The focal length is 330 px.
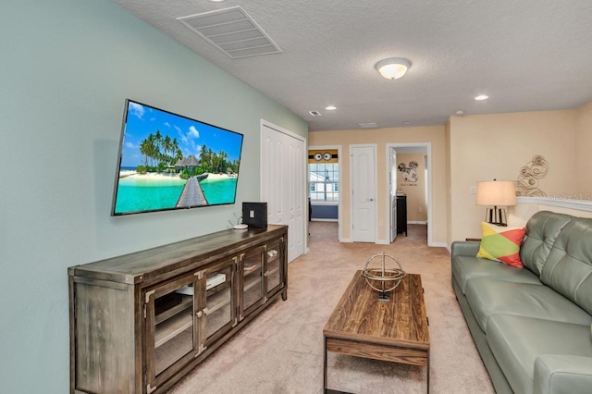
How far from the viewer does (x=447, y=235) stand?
6.14 meters

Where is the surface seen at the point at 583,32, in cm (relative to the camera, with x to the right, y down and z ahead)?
(217, -124, 246)

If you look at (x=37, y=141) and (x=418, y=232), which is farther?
(x=418, y=232)

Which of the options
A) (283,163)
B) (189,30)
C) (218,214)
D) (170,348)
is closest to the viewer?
(170,348)

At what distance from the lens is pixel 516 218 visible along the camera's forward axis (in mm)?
4406

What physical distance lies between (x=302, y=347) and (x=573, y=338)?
1.64m

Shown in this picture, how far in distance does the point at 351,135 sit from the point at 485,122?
7.97 ft

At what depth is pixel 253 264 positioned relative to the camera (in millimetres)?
2812

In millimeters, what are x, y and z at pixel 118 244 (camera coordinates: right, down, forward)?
(-1132, 304, 2080)

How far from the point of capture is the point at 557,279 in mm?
2223

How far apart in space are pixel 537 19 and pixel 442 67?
3.07ft

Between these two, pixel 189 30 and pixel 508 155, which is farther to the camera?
pixel 508 155

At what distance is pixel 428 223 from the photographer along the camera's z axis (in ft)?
21.0

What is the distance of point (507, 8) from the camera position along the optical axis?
83.7 inches

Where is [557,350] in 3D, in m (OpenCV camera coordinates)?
(1.17, 0.69, 1.46)

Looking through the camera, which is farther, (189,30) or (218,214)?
(218,214)

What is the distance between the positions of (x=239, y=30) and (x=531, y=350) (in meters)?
2.60

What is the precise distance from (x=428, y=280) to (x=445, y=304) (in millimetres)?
834

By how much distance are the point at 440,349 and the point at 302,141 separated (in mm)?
3873

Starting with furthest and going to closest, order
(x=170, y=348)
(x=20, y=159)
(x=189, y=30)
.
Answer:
(x=189, y=30), (x=170, y=348), (x=20, y=159)

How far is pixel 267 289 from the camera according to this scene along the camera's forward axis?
307 cm

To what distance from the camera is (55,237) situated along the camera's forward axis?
67.6 inches

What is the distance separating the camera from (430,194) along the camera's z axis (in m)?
6.40
